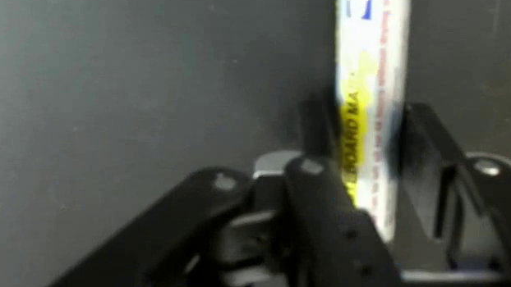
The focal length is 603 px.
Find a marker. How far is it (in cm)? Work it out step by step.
Location: (374, 23)
Opposite edges: (334, 79), (405, 83)
Size in the image = √((405 - 334)² + (83 - 79)²) = 71 px
Actual size ≈ 1.9 cm
Depth = focal length · actual size / size in the image = 603 · 1.9 / 71 = 16.1 cm
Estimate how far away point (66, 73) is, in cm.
16.2
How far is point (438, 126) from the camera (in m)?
0.150
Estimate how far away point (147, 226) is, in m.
0.106
